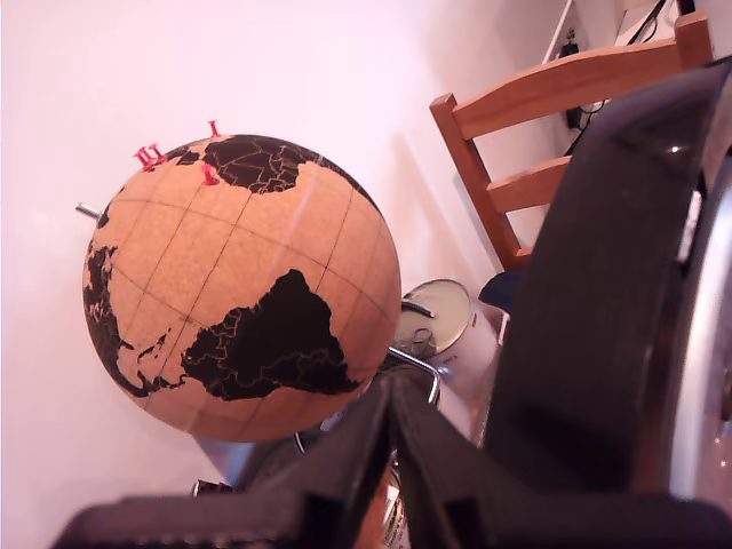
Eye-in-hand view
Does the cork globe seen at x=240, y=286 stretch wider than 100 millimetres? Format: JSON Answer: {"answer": true}
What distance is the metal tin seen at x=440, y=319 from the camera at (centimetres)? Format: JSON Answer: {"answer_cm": 51.8}
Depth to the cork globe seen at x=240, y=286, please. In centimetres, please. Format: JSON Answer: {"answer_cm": 30.8}
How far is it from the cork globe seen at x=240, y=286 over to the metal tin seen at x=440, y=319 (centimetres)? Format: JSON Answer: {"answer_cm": 26.0}
